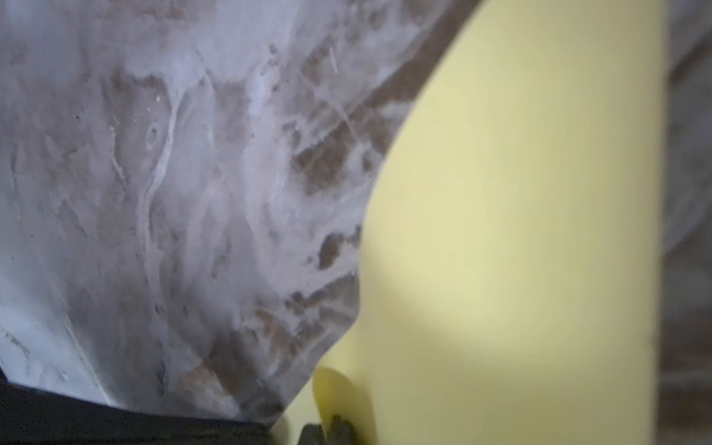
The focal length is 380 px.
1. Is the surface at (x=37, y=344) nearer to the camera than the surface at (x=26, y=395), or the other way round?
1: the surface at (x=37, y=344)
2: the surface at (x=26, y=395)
2
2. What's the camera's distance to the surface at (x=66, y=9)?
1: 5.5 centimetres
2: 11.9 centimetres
2
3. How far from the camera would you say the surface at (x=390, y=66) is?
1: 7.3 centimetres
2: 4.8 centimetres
1
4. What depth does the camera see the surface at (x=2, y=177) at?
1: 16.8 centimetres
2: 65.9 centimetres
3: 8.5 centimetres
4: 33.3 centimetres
1
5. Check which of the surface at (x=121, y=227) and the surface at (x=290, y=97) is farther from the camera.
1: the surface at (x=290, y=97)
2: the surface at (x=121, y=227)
2
